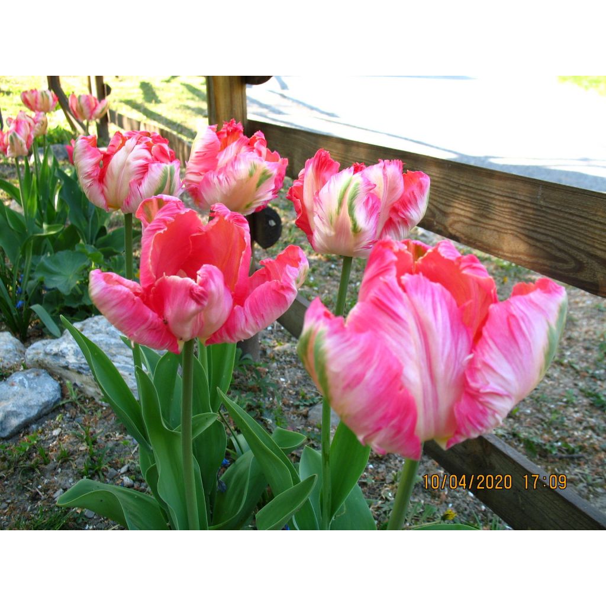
- Work out whether the tulip petal at pixel (511, 355) or the green leaf at pixel (168, 457) is the more distant one.
= green leaf
- How much distance separates the camera from the tulip stem at pixel (188, 435) in cm?
= 47.8
- How far is the tulip petal at pixel (511, 355) located from the green leaf at pixel (168, 457) in cm?
= 27.4
- Give me the depth of the spot at pixel (532, 354). Use cm.
= 36.9
- please estimate depth for the coral pink tulip at pixel (431, 348)
Use cm.
= 36.3
- how far past the spot at pixel (468, 364) is the spot at pixel (174, 255), depth-wise
Use cm.
= 7.9
